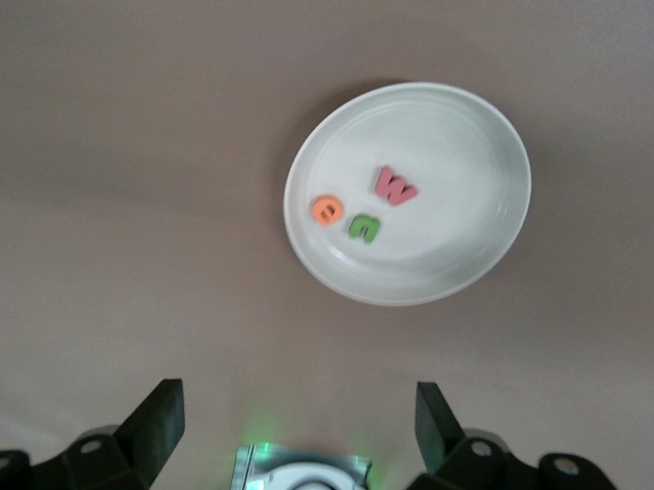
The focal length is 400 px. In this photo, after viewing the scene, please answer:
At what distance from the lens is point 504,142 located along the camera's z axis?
30.0cm

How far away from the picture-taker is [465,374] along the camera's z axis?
459mm

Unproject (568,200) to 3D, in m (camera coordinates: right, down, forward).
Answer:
(0.208, -0.040, 0.341)

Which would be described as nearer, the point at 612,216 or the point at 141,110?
the point at 141,110

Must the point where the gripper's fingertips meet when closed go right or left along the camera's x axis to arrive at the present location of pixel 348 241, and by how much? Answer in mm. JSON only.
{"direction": "right", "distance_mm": 29}

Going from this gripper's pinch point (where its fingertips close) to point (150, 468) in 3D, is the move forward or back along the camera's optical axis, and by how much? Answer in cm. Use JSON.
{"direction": "back", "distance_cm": 4.3}

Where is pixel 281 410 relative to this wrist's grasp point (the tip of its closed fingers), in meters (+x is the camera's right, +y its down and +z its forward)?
(-0.050, 0.150, 0.340)

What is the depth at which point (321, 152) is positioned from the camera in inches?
12.33

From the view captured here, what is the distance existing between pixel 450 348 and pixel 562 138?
0.792ft

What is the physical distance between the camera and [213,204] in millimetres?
349

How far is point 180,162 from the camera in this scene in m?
0.329

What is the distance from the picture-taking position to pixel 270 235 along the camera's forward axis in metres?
0.365

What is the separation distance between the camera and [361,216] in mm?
346

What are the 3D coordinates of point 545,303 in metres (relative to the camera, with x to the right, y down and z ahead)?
(0.220, 0.059, 0.402)

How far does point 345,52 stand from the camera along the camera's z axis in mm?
283

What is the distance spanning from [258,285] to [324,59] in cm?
21.8

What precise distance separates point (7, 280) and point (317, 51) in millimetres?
378

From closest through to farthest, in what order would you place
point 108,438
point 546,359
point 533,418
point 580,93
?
point 108,438
point 580,93
point 546,359
point 533,418

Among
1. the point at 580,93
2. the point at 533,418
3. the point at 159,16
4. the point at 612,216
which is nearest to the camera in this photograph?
the point at 159,16

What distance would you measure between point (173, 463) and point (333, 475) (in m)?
0.236

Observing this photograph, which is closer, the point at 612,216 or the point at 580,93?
the point at 580,93

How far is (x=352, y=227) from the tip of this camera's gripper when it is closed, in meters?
0.204

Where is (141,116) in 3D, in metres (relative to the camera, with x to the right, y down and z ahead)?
(-0.148, -0.102, 0.309)

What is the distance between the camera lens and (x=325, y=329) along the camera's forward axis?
1.399 feet

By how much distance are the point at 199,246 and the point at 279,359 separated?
16.6 centimetres

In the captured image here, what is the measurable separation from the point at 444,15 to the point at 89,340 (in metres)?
0.469

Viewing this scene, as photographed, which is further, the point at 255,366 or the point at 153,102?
the point at 255,366
